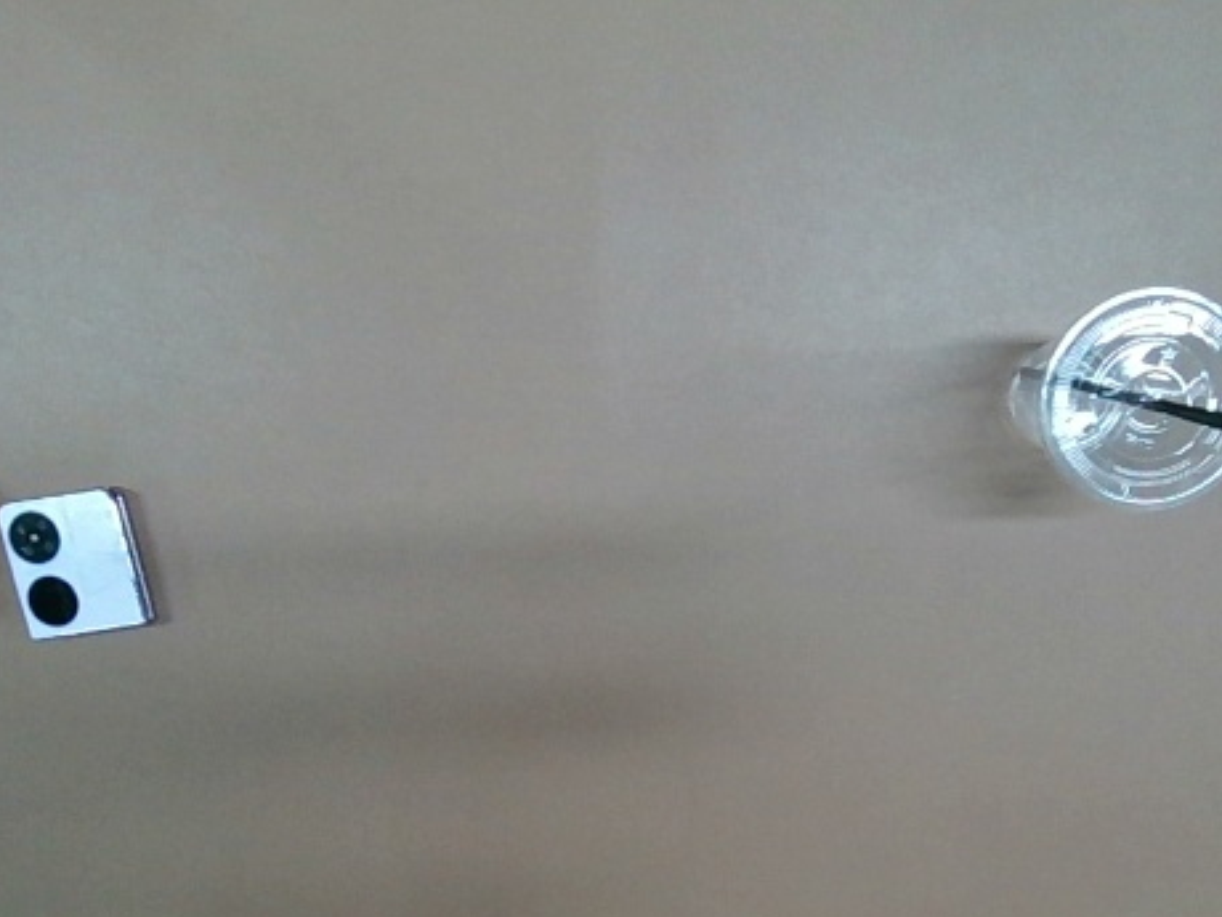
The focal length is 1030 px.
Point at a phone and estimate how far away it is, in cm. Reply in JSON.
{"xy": [73, 559], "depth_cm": 61.7}
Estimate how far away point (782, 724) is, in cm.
63.4
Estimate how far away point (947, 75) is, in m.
0.55
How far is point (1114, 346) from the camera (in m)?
0.45
